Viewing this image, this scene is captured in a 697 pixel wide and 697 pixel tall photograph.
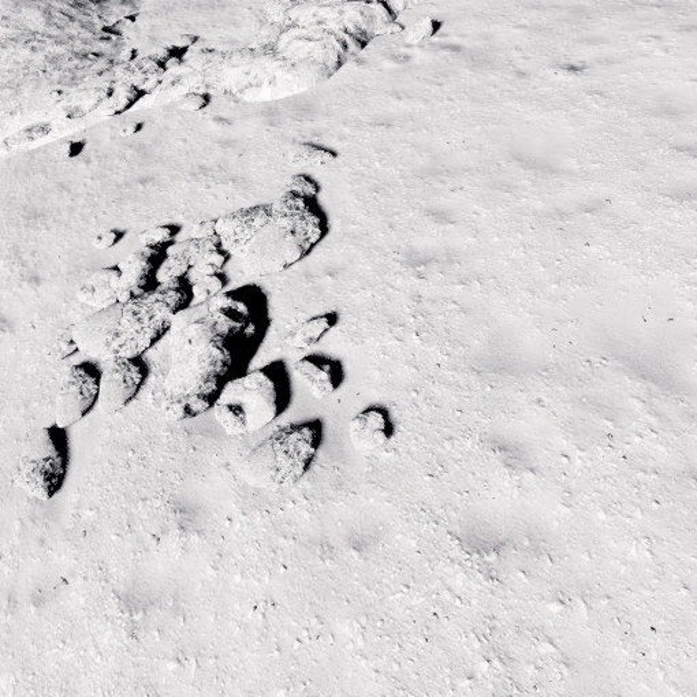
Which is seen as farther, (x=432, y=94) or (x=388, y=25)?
(x=388, y=25)

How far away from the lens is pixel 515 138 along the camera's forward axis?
8.55 m

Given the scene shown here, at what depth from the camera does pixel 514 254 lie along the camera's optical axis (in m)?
6.99

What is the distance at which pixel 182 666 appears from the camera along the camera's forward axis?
15.6ft

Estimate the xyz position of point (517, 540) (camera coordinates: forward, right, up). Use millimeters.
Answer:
(4890, 1860, -2134)

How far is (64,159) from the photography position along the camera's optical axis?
11.4m

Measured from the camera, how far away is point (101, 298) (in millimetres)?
7868

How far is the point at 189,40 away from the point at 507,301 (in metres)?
14.4

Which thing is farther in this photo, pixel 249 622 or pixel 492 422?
pixel 492 422

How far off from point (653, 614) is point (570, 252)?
15.6 feet

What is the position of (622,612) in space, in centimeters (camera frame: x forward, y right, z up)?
(441, 271, -263)

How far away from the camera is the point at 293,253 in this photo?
760 cm

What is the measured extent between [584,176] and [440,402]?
4853 millimetres

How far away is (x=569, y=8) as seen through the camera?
1102cm

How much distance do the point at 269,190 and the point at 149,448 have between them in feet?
18.5

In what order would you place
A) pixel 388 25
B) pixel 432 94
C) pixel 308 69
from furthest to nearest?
1. pixel 388 25
2. pixel 308 69
3. pixel 432 94

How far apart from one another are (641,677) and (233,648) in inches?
161

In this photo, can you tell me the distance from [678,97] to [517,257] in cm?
480

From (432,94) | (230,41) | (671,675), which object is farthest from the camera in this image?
(230,41)

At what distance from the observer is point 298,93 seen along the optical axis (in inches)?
438

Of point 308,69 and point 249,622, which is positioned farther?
point 308,69

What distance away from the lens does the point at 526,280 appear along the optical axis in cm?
670

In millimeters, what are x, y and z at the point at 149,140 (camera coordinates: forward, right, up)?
(11164, -5139, 5354)
